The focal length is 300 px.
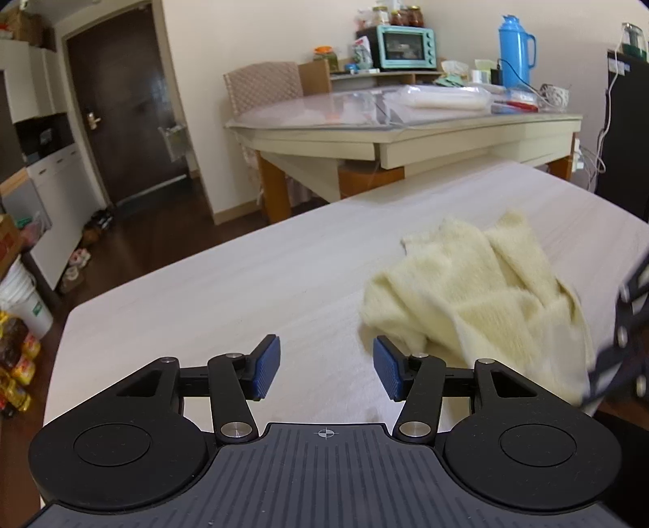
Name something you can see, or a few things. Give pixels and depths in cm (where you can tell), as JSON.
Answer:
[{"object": "bare desk", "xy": [226, 292], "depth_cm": 29.3}, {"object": "towel", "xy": [478, 304]}]

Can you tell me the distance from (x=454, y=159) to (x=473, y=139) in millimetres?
55

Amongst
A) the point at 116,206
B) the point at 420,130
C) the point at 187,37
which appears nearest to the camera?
the point at 420,130

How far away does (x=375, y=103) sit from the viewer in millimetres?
608

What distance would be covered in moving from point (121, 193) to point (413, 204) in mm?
3305

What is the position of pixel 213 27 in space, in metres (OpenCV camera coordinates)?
(-0.623, -1.351, 1.218)

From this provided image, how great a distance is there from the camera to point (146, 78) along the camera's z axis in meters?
2.200

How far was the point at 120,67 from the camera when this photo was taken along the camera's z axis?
6.597 feet

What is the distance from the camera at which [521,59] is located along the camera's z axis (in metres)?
0.760

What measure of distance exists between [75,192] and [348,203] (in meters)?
2.767

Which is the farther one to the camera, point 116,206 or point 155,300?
point 116,206

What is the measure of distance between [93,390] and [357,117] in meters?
0.529

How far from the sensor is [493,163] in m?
0.485

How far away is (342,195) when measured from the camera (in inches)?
20.17

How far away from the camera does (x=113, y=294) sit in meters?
0.319

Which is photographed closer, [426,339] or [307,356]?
[426,339]

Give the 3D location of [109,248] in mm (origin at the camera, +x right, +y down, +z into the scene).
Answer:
(-1672, -154, 1927)

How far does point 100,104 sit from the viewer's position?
2111mm
